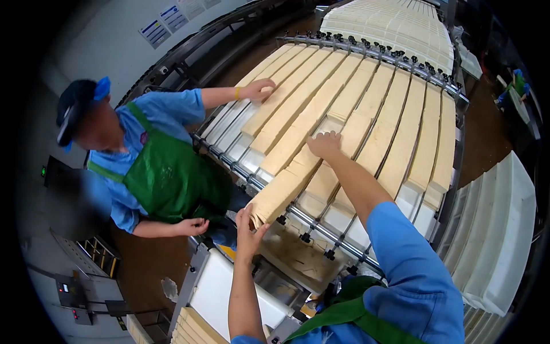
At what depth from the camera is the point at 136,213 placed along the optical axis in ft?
1.635

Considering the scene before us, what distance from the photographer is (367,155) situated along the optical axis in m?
0.518

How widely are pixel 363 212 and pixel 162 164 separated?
615 mm

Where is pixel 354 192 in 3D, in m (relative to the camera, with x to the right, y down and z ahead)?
(0.163, 0.030, 0.364)

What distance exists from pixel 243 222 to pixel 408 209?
51.7 centimetres

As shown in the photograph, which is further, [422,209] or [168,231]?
[168,231]

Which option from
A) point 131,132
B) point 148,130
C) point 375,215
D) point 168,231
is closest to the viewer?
point 375,215

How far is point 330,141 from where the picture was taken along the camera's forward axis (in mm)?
537

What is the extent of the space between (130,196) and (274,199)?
19.45 inches

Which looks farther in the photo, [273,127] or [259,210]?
[273,127]

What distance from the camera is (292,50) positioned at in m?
0.851

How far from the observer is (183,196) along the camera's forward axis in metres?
0.603

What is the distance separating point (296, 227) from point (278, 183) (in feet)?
2.714

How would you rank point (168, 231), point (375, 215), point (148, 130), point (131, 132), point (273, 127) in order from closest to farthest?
point (375, 215)
point (131, 132)
point (148, 130)
point (168, 231)
point (273, 127)

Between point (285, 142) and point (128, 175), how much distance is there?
57.4cm

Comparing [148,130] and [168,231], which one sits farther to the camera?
[168,231]

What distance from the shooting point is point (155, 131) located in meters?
0.488

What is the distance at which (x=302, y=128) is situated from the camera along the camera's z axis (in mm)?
627

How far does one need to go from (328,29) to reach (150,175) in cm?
160.0

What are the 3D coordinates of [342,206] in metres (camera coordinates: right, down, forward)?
(0.203, 0.088, 0.546)

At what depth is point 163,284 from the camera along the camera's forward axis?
1.763 meters

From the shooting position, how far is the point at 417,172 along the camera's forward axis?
0.440 m

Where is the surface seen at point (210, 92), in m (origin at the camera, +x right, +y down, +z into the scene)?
(-0.304, -0.379, 0.655)
